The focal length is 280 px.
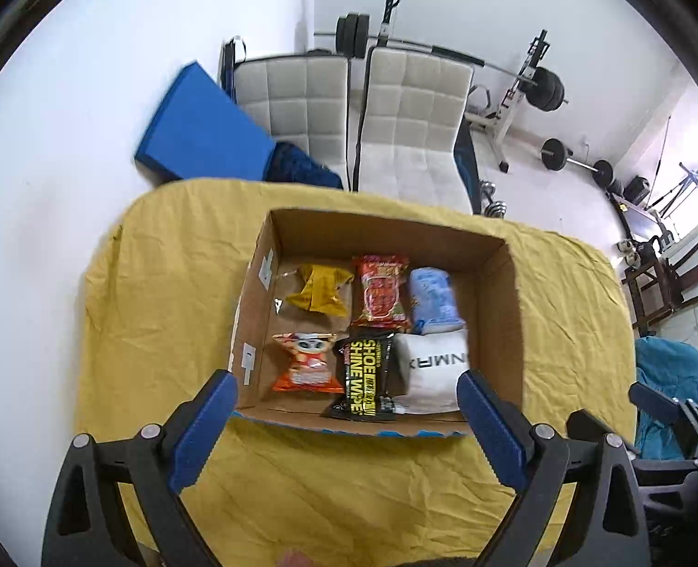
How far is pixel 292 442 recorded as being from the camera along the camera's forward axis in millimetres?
319

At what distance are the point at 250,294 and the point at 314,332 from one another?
11.2 centimetres

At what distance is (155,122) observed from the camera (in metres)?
0.412

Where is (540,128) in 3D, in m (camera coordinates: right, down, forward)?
(1.648, -1.338, 1.748)

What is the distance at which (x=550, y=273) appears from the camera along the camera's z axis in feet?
1.529

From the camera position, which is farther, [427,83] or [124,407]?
[427,83]

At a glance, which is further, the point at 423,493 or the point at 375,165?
the point at 375,165

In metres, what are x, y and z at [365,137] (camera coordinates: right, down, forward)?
(0.064, -0.570, 1.001)

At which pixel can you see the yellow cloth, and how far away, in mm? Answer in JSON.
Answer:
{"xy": [343, 484], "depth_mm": 303}

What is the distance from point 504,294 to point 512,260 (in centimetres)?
4.7

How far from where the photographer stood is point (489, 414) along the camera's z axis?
0.084 m

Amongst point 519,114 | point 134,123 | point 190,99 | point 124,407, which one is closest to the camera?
point 124,407

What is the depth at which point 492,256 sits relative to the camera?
0.380 metres

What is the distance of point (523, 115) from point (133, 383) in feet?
8.904

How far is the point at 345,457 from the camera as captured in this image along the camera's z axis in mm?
320

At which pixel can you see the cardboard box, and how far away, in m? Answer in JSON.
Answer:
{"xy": [510, 309], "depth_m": 0.326}

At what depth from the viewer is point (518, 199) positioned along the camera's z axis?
156.7cm

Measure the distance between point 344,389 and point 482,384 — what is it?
264 millimetres

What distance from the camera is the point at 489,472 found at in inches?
12.35
